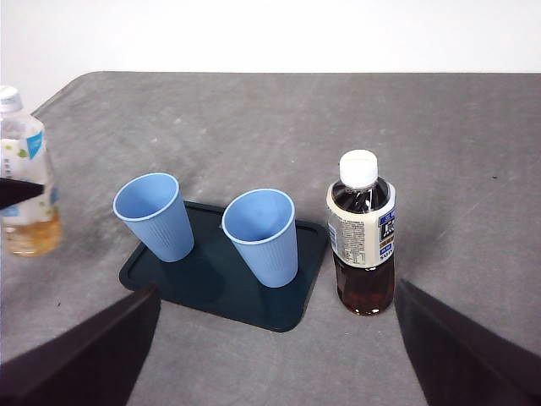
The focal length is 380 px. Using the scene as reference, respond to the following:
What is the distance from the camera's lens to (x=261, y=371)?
0.410m

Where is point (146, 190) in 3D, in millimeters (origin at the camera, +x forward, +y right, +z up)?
(506, -173, 15)

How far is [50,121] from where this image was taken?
0.861 metres

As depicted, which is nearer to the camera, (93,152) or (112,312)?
(112,312)

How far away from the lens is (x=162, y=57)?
2.944ft

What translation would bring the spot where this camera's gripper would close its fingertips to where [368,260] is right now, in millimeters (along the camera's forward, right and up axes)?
(232, 84, -25)

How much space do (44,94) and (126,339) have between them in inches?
47.65

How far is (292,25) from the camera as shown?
2.481ft

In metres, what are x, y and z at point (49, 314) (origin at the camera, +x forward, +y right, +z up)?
(0.505, -0.301, -0.148)

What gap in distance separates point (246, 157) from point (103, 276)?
289mm

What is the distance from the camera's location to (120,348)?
96mm

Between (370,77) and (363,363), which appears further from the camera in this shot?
(370,77)

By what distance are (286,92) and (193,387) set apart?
1.869 feet

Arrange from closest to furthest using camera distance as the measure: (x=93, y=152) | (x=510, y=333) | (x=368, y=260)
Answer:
(x=368, y=260)
(x=510, y=333)
(x=93, y=152)

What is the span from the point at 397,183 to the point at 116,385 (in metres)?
0.518

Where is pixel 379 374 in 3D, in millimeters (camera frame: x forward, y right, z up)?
(388, 103, -175)

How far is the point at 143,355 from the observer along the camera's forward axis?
0.359ft

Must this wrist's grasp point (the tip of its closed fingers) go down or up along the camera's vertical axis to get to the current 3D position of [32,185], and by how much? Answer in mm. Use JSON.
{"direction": "up", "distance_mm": 46}

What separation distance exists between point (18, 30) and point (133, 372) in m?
1.136

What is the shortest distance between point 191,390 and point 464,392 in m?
0.385

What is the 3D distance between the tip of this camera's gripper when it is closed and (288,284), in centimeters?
35.6

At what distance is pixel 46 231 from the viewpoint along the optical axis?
0.429 m

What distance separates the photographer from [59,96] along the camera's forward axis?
939mm

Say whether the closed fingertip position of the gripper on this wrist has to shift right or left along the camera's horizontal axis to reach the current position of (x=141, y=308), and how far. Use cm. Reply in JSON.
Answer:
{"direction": "left", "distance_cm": 3.9}

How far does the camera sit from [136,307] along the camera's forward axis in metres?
0.103

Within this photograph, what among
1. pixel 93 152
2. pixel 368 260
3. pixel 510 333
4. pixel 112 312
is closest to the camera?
pixel 112 312

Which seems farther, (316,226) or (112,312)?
(316,226)
